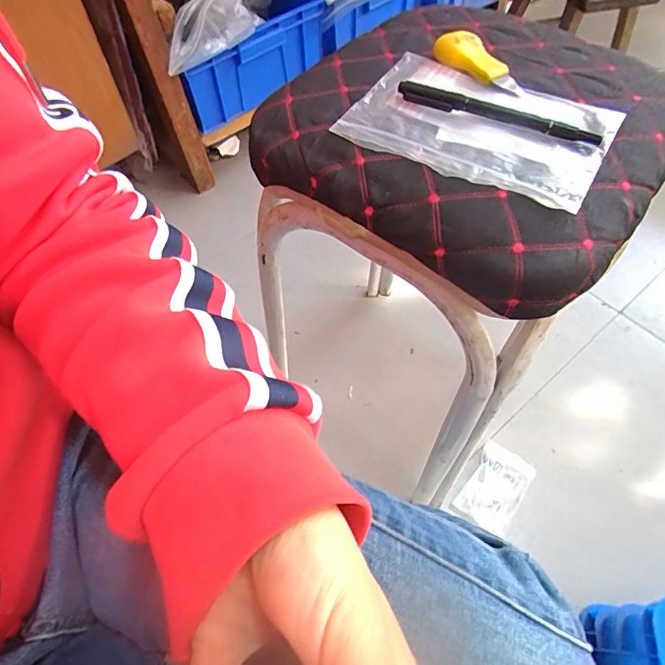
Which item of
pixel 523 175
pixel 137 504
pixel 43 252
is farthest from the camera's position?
pixel 523 175

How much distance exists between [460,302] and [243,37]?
2.515 ft

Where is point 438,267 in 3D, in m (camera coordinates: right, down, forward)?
(0.067, -0.041, 0.283)

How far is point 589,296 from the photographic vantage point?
30.41 inches

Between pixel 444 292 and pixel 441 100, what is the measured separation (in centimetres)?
13.6

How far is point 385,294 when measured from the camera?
0.81 m

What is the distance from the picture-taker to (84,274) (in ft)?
0.70

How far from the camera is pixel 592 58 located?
0.35m

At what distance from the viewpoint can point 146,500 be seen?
16.0 cm

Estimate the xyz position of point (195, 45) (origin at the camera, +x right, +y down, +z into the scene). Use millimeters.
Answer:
(-225, -472, 743)

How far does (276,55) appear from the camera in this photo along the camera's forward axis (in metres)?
0.89

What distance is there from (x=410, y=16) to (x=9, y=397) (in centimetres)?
43.5

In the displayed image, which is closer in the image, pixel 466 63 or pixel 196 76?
pixel 466 63

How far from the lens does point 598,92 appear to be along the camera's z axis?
1.077 feet

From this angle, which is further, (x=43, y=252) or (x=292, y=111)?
(x=292, y=111)

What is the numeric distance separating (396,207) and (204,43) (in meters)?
0.68

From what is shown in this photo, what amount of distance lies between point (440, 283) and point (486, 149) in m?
0.09

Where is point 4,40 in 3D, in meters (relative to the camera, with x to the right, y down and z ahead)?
(-0.138, -0.123, 0.190)

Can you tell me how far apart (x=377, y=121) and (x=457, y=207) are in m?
0.09

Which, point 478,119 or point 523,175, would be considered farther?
point 478,119

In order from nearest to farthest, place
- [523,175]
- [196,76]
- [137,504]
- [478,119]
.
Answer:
[137,504] < [523,175] < [478,119] < [196,76]

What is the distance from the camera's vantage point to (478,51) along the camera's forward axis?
13.57 inches

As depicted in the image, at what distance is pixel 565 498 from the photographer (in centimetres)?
64.3
